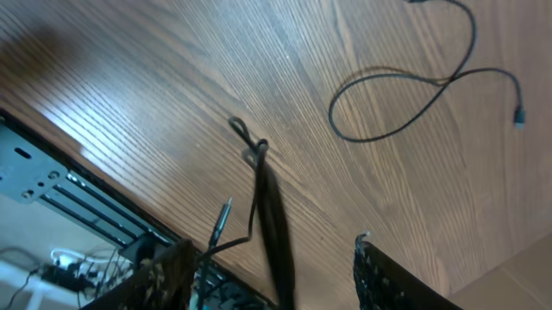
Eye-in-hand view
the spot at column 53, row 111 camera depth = 30.7 cm.
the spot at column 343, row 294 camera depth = 66.5 cm.
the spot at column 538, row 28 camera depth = 44.4 cm.
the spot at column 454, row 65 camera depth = 43.1 cm.
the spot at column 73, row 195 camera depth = 34.2 cm.
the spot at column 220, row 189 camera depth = 41.9 cm.
